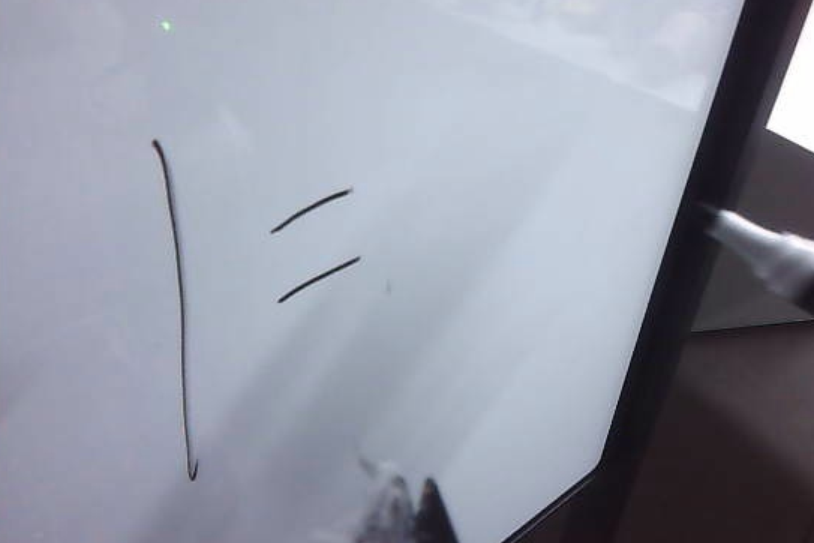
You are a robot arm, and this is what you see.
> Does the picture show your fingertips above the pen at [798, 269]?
No
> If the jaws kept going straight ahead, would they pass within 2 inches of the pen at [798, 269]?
No
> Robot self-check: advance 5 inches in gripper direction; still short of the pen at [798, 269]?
No
